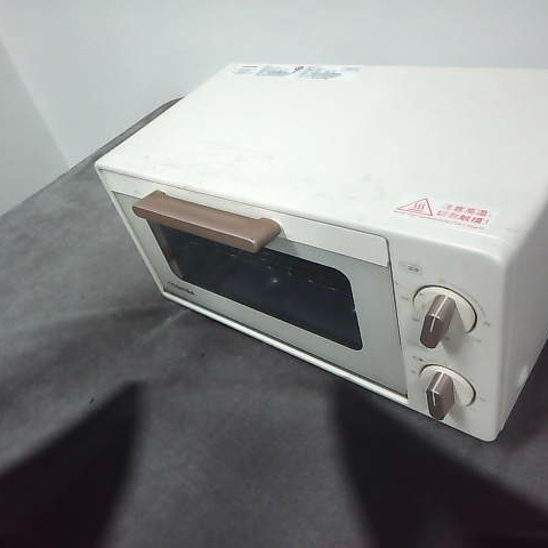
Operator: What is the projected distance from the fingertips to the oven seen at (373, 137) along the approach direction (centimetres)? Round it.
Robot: That'd be 28 cm.
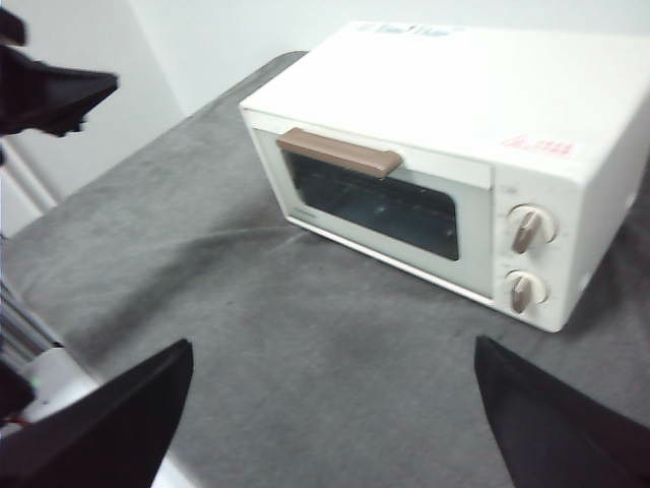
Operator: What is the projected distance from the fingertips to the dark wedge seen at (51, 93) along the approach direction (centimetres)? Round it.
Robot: That'd be 31 cm.
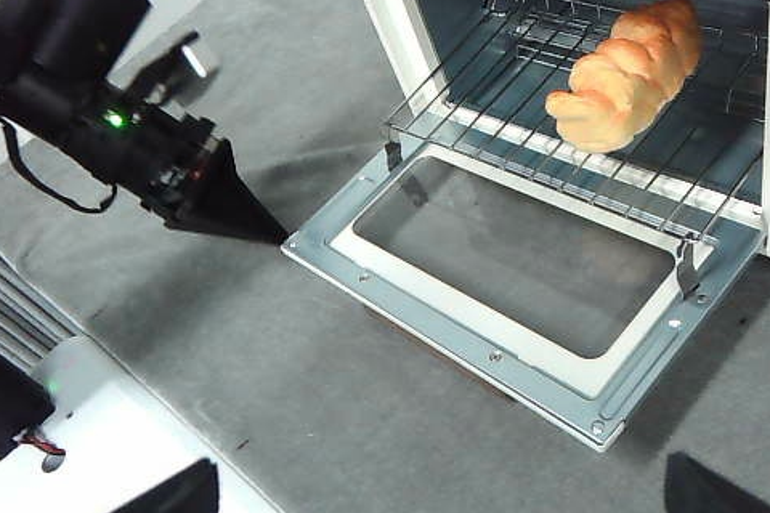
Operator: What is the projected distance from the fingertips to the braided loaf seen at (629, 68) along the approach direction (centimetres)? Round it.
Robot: That'd be 33 cm.
